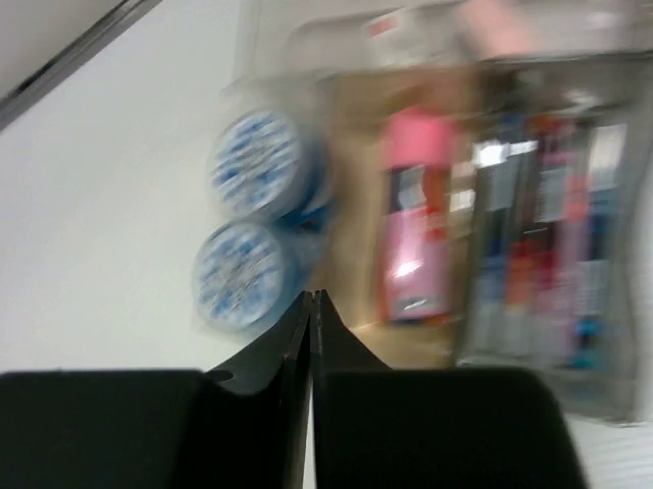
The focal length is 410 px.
(1) Of the spot at x=362, y=188 and the pink tube near x=414, y=219, which lies nearer to the camera?
Solution: The pink tube near x=414, y=219.
(2) Compute the depth of the spot at x=408, y=83 in camera coordinates. I need it in mm. Roughly is fine.
Solution: 222 mm.
(3) Work out how far the pink tube near x=414, y=219 is from the spot at x=151, y=405. I need it in mm. Roughly is fine.
Solution: 204 mm.
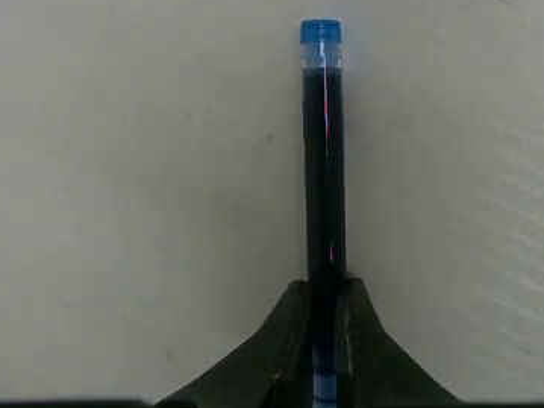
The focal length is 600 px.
(4) Of the spot at x=346, y=260 and the spot at x=537, y=18, which lies nearer to the camera?
Solution: The spot at x=537, y=18.
(5) Compute the depth of the spot at x=537, y=144 in camera coordinates. I need it in mm. Roughly is fine.
Solution: 128 mm.
(6) Work out how far the slim dark pen near x=323, y=150 is from the spot at x=478, y=340. I need it in mm. Roughly is fine.
Solution: 59 mm.
